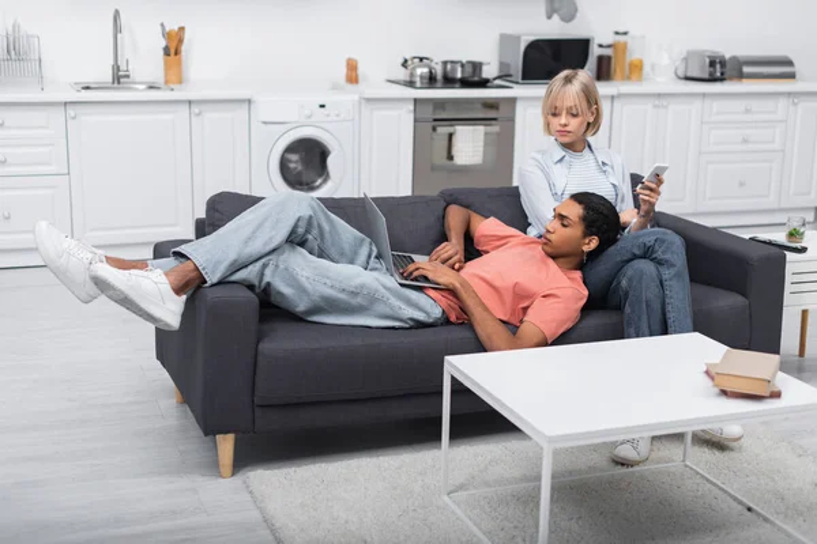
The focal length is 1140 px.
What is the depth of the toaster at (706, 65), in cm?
630.1
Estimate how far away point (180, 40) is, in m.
5.57
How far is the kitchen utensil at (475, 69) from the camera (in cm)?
582.0
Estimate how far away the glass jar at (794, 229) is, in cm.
384.4
